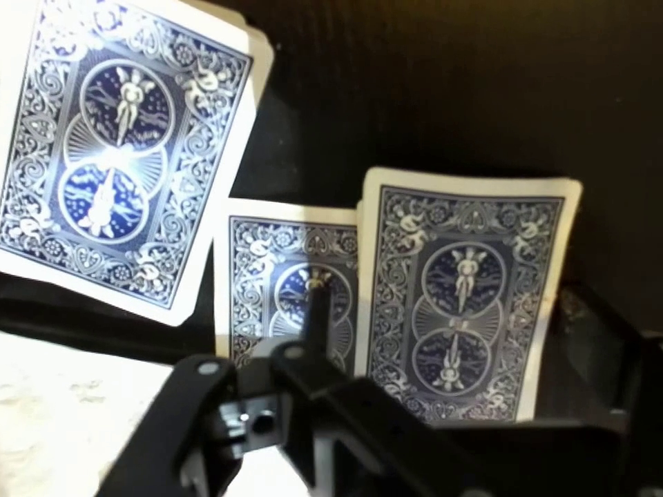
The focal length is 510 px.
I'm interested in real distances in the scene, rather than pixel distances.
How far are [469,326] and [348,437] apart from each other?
8.5cm

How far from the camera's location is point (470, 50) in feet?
0.436

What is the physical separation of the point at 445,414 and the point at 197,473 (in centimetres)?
10.8

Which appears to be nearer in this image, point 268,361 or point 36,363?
point 268,361

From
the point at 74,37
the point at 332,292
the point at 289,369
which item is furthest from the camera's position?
the point at 332,292

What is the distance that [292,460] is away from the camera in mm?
116

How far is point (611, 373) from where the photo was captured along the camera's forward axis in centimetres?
12.9

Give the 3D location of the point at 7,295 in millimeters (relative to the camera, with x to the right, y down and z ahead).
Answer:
(-105, 15, 170)

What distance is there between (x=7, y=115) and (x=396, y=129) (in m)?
0.106

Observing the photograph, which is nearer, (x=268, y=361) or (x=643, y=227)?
(x=268, y=361)

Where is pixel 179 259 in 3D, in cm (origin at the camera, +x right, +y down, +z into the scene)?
(-4.5, 0.3, 15.5)

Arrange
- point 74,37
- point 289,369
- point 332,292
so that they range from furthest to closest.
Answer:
point 332,292 → point 74,37 → point 289,369

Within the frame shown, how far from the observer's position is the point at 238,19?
13.3 centimetres

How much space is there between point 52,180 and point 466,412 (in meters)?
0.150

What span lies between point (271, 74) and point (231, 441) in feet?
0.307

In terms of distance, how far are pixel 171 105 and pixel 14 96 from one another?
0.042 m

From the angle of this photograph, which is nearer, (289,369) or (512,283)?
(289,369)

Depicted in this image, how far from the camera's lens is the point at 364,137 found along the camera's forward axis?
143 mm

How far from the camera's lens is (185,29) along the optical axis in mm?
131

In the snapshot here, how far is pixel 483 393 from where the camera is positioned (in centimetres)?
17.1

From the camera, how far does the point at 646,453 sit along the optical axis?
2.95 inches

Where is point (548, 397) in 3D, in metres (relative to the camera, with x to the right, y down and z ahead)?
(0.077, 0.053, 0.176)

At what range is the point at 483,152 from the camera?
0.143m
